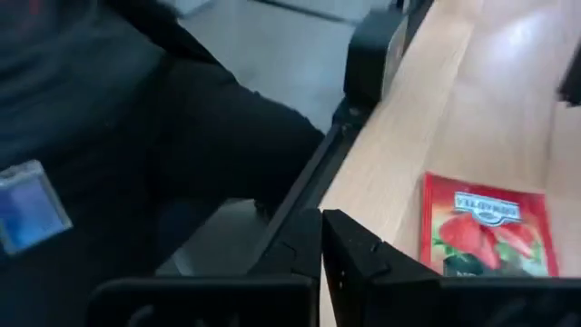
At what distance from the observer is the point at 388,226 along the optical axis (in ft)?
0.546

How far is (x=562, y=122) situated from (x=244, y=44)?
1564 millimetres

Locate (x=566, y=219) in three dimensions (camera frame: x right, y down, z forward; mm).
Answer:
(153, 30, 164)

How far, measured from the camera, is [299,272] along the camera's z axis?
0.197ft

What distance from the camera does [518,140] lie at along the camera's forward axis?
0.652ft

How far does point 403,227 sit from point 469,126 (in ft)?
0.322

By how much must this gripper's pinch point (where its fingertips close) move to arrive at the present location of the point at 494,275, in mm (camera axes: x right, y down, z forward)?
(87, 35, 34)

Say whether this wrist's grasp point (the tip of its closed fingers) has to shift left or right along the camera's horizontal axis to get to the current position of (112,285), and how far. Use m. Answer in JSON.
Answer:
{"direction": "left", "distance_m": 0.033}

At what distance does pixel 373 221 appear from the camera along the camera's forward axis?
16.9 centimetres

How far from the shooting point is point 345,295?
0.247 ft

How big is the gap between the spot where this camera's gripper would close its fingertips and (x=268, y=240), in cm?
6.6

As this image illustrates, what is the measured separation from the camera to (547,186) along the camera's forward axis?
0.177 meters

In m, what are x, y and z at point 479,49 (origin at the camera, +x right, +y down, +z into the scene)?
(0.166, -0.103, 0.261)

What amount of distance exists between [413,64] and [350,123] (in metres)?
0.093

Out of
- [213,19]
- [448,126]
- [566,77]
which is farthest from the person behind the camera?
[213,19]

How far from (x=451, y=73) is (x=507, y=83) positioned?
42mm

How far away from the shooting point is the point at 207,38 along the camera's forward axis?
5.407 ft

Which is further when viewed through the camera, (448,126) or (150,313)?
(448,126)

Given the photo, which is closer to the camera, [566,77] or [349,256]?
[349,256]

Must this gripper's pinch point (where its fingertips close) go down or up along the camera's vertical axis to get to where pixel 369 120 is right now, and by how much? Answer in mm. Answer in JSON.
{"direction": "up", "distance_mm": 51}

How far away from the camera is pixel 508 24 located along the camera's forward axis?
282 mm

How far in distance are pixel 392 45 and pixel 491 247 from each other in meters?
0.131

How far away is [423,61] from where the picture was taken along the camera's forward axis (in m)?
0.255

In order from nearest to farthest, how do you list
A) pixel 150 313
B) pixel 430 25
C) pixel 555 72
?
1. pixel 150 313
2. pixel 555 72
3. pixel 430 25

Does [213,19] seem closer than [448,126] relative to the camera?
No

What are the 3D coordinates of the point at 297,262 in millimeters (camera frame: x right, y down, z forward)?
(1, 21, 65)

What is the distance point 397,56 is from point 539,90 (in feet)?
0.386
